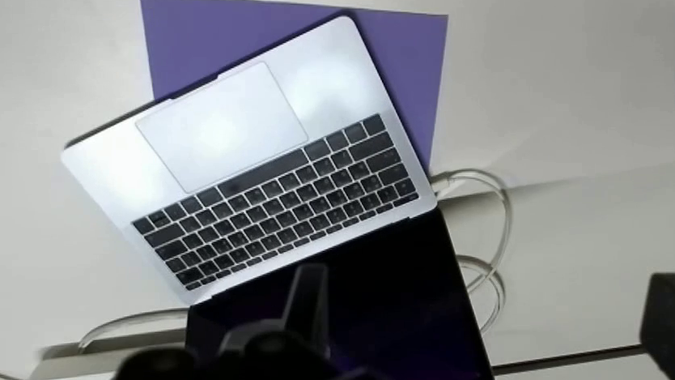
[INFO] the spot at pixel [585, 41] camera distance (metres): 0.528
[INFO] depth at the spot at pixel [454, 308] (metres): 0.516
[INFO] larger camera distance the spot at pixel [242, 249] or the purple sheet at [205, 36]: spot at pixel [242, 249]
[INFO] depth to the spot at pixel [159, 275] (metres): 0.659
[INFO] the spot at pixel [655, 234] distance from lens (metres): 0.638
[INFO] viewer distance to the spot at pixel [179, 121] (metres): 0.562
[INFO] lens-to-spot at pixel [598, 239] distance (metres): 0.641
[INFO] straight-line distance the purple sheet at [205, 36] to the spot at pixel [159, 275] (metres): 0.273
